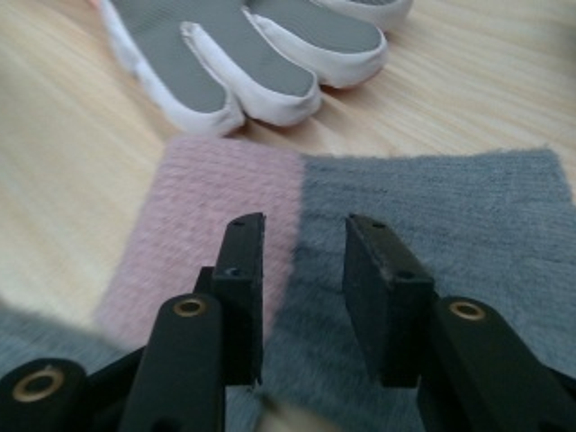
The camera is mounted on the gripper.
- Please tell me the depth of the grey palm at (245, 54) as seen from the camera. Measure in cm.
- Around 15.4 cm
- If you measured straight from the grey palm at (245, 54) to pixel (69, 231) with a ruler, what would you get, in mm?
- Around 99 mm
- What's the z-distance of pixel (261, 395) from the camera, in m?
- Around 0.122 m
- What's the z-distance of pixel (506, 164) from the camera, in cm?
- Around 16.0 cm
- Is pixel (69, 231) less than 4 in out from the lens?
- No
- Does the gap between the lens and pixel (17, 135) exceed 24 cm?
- No
